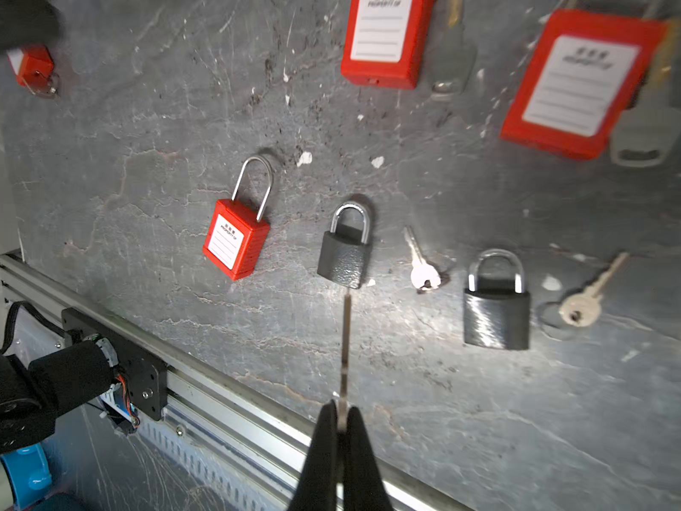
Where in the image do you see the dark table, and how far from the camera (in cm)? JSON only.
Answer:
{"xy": [171, 132], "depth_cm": 24.7}

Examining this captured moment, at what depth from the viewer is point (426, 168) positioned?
0.538 feet

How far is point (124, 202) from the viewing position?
29.3 cm

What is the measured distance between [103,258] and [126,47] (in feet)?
0.688

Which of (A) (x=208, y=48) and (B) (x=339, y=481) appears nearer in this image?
(B) (x=339, y=481)

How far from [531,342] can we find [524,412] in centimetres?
4.0

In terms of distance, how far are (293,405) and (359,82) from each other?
0.752ft

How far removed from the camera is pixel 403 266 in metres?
0.180

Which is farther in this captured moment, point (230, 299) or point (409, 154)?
point (230, 299)

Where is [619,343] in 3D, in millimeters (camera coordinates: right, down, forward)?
(136, 40, 141)

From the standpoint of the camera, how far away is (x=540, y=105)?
0.399ft

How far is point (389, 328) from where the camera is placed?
19.1cm

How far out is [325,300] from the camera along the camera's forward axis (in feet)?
0.688

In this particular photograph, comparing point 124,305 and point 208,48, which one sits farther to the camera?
point 124,305

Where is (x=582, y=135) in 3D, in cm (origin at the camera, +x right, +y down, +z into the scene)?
(9.9, -4.6, 11.8)

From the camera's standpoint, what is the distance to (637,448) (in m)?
0.145

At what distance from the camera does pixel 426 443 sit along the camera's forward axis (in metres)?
0.195

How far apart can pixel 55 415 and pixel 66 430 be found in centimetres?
25.9

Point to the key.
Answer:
(346, 341)
